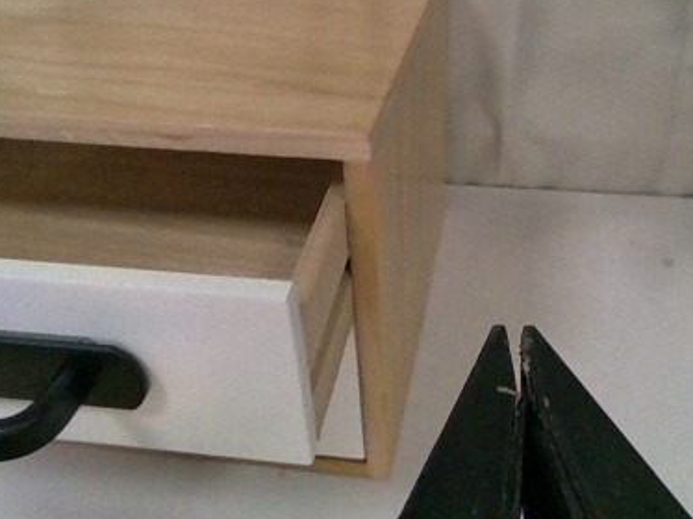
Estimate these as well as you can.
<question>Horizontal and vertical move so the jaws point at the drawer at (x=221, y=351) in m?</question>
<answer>0.08 m left and 0.10 m down.</answer>
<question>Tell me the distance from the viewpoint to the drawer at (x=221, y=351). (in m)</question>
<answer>0.23 m.</answer>
